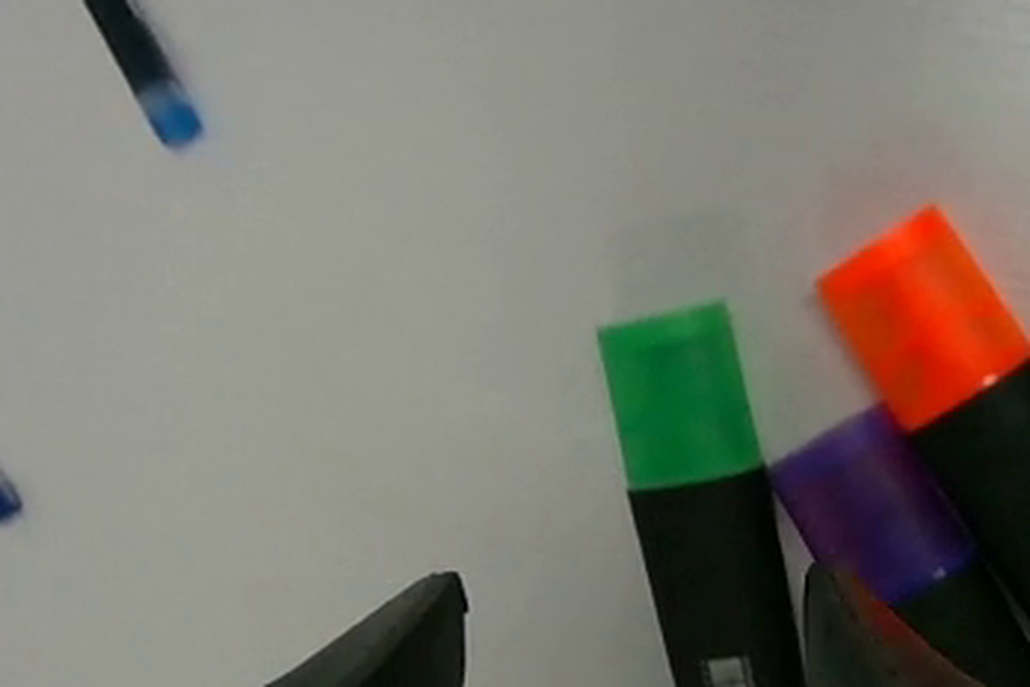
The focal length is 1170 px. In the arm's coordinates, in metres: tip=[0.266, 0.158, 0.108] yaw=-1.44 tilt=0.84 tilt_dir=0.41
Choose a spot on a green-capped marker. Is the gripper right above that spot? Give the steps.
Green-capped marker: at (673, 362)
Going straight down, the gripper lands at: (762, 519)
Gap right in the picture ≈ -0.016 m
Gap up in the picture ≈ 0.028 m
Picture right, in the arm's axes = (cos(yaw), sin(yaw)) = (cos(-1.44), sin(-1.44)) = (0.130, -0.991)
Picture up, in the arm's axes = (-sin(yaw), cos(yaw)) = (0.991, 0.130)
Move = gap right × picture right + gap up × picture up = -0.016 × (0.130, -0.991) + 0.028 × (0.991, 0.130) = (0.026, 0.019) m
Goal = tip + move = (0.266, 0.158) + (0.026, 0.019) = (0.292, 0.177) m
Length of the move = √(0.026² + 0.019²) = 0.032 m
Lined up (within 0.02 m)? 0.032 ≥ 0.02, so no
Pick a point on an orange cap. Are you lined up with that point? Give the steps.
Orange cap: at (927, 330)
Going straight down, the gripper lands at: (762, 519)
Gap right in the picture ≈ 0.030 m
Gap up in the picture ≈ 0.034 m
Picture right, in the arm's axes = (cos(yaw), sin(yaw)) = (cos(-1.44), sin(-1.44)) = (0.130, -0.991)
Picture up, in the arm's axes = (-sin(yaw), cos(yaw)) = (0.991, 0.130)
Move = gap right × picture right + gap up × picture up = 0.030 × (0.130, -0.991) + 0.034 × (0.991, 0.130) = (0.038, -0.025) m
Goal = tip + move = (0.266, 0.158) + (0.038, -0.025) = (0.304, 0.133) m
Length of the move = √(0.038² + (-0.025)²) = 0.045 m
Lined up (within 0.02 m)? 0.045 ≥ 0.02, so no
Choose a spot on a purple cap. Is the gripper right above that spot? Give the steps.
Purple cap: at (868, 510)
Going straight down, the gripper lands at: (762, 519)
Gap right in the picture ≈ 0.019 m
Gap up in the picture ≈ 0.002 m
Picture right, in the arm's axes = (cos(yaw), sin(yaw)) = (cos(-1.44), sin(-1.44)) = (0.130, -0.991)
Picture up, in the arm's axes = (-sin(yaw), cos(yaw)) = (0.991, 0.130)
Move = gap right × picture right + gap up × picture up = 0.019 × (0.130, -0.991) + 0.002 × (0.991, 0.130) = (0.004, -0.019) m
Goal = tip + move = (0.266, 0.158) + (0.004, -0.019) = (0.270, 0.139) m
Length of the move = √(0.004² + (-0.019)²) = 0.019 m
Lined up (within 0.02 m)? 0.019 < 0.02, so yes
